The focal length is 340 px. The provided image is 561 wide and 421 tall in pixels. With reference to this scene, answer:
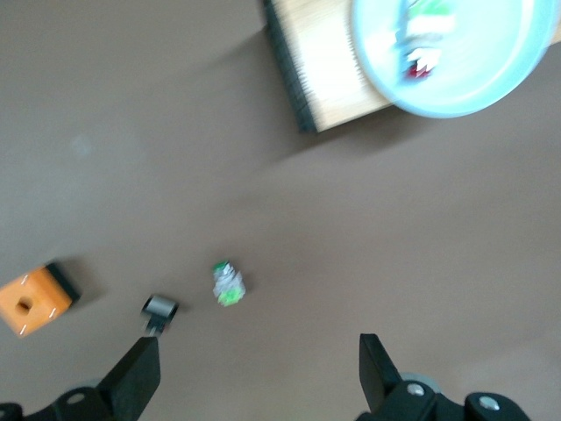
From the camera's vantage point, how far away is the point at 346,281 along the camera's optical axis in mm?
567

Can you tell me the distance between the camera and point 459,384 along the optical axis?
2.020 ft

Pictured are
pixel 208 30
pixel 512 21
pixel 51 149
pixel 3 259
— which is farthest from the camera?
pixel 3 259

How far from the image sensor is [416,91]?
1.113 ft

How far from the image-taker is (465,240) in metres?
0.55

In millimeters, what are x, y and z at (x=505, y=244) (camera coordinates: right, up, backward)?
(362, -49, -549)

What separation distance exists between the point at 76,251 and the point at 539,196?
2.458 feet

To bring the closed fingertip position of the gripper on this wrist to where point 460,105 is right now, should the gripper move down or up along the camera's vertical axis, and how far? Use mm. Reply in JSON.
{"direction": "up", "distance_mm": 171}

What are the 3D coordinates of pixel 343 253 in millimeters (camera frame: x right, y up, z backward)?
(98, -63, -554)

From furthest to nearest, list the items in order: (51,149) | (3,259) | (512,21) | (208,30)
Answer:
(3,259), (51,149), (208,30), (512,21)

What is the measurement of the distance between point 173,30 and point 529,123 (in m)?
0.54

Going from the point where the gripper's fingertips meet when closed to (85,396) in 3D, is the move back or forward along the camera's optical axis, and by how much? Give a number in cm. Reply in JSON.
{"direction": "back", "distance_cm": 6.0}

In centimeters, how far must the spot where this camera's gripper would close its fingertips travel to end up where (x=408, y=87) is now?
29.1

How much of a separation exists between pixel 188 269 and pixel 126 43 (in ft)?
1.15

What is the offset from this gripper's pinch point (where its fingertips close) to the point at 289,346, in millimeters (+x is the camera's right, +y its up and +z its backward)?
(22, -172, -434)

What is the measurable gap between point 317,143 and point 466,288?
35.1 cm

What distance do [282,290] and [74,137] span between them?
0.40m

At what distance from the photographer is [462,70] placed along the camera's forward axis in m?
0.34

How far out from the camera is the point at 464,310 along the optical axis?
0.58m

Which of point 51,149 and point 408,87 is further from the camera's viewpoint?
point 51,149

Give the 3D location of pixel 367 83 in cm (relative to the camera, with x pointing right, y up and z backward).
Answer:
(8.6, 13.3, -34.5)

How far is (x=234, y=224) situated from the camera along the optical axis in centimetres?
54.4

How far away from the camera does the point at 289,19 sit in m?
0.33

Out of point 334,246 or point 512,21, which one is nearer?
point 512,21

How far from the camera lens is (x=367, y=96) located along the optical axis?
1.140 feet

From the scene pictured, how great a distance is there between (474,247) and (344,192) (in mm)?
235

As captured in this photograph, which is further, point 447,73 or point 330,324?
point 330,324
